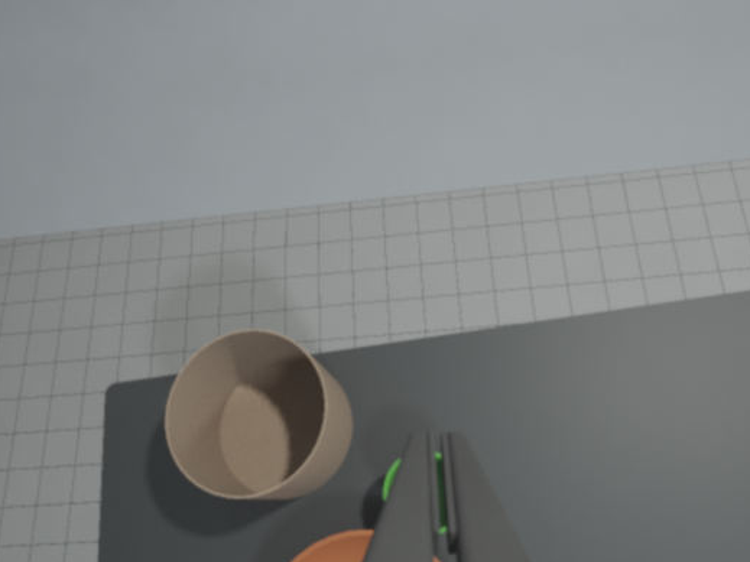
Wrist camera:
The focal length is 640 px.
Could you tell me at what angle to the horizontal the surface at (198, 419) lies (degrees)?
89

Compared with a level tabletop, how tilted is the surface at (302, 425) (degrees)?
0

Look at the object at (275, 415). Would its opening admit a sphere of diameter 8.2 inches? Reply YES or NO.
NO.

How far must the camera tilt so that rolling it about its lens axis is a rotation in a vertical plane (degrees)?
69

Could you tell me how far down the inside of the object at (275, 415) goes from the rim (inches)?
3.4

